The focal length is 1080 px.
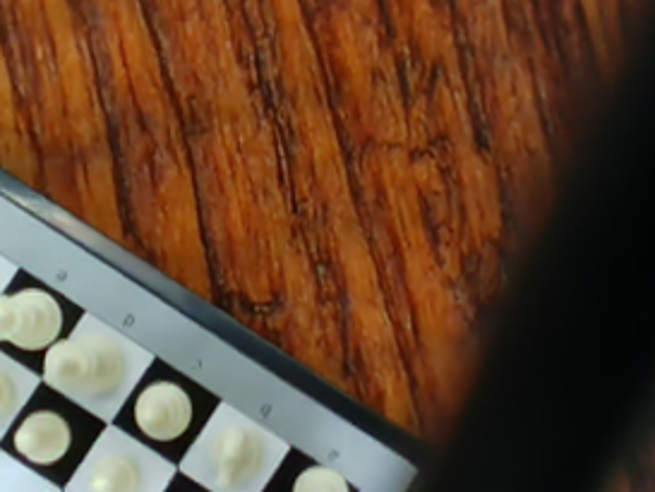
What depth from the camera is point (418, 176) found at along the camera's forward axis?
0.318 metres

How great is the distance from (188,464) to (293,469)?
0.029 meters

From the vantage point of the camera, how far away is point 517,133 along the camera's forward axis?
1.052 feet

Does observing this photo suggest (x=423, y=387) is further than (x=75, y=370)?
Yes

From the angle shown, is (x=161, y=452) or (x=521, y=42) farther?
(x=521, y=42)

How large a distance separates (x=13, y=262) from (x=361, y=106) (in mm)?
109

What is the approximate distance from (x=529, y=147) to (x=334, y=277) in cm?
6.8

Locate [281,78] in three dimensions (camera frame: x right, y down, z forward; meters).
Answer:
(-0.013, -0.049, 0.320)

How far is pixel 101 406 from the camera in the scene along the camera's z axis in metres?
0.293

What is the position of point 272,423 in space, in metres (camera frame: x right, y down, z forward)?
(-0.015, 0.049, 0.295)

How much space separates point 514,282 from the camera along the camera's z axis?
0.312 meters

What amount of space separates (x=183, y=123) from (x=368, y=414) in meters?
0.100

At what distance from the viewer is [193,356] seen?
295 millimetres

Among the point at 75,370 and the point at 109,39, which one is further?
the point at 109,39

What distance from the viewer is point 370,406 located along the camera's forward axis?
300mm

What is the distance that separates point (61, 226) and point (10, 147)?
3.3 centimetres

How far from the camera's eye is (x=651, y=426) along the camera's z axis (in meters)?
0.313

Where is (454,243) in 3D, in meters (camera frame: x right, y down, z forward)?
(0.037, -0.001, 0.317)

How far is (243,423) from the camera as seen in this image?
0.965ft

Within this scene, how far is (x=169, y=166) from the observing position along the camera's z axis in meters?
0.316

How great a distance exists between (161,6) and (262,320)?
9.7 centimetres
